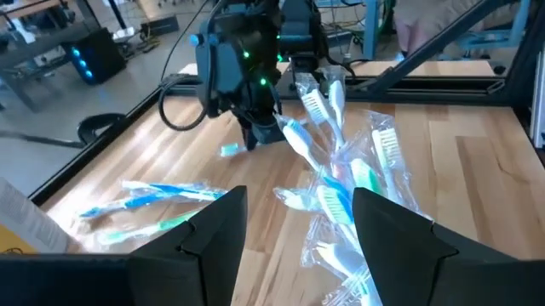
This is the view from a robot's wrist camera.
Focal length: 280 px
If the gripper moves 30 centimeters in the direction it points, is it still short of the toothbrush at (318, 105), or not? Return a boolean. false
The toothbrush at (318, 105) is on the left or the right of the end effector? The toothbrush at (318, 105)? right.
